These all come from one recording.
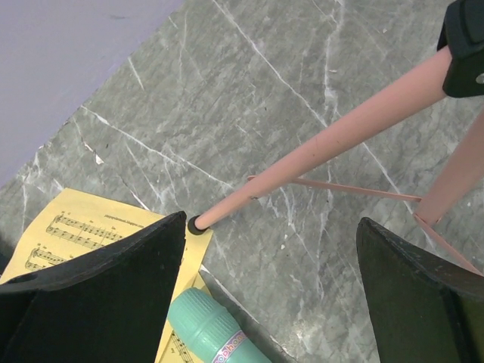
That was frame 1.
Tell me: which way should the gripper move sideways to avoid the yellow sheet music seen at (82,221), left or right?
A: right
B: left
A
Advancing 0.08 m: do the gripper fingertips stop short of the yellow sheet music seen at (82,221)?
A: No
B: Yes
B
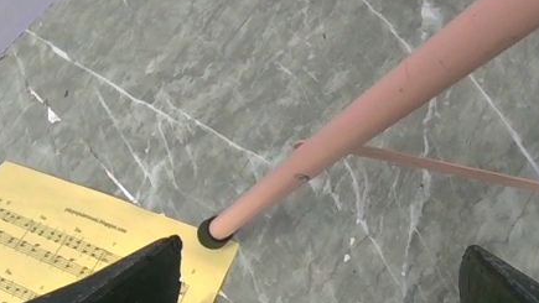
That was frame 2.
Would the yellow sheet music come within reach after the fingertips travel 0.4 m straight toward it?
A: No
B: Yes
B
